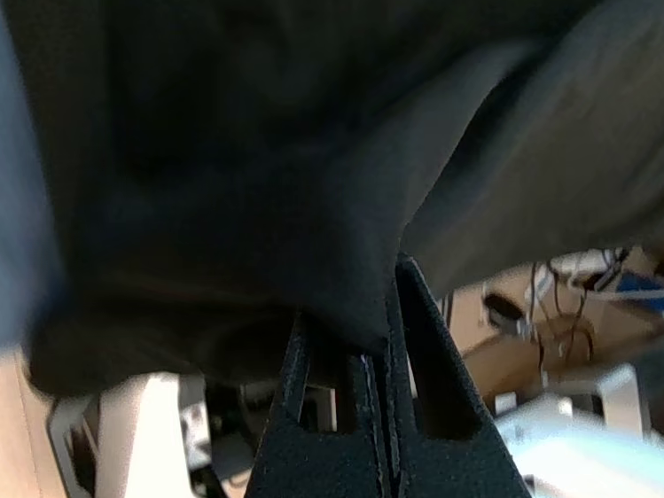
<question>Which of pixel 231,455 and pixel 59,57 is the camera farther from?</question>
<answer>pixel 231,455</answer>
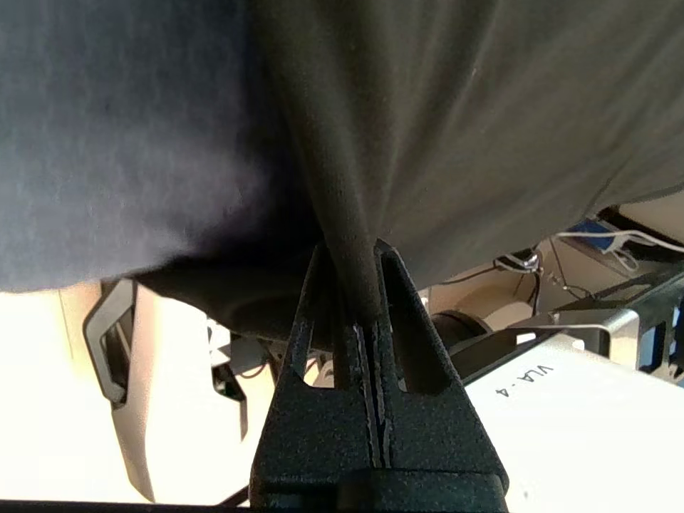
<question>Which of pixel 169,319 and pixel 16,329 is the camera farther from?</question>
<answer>pixel 16,329</answer>
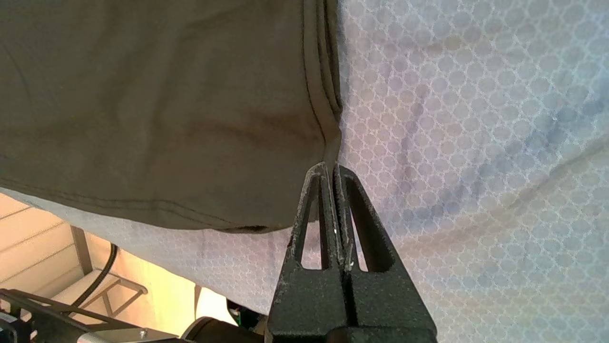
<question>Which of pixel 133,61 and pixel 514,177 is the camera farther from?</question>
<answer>pixel 133,61</answer>
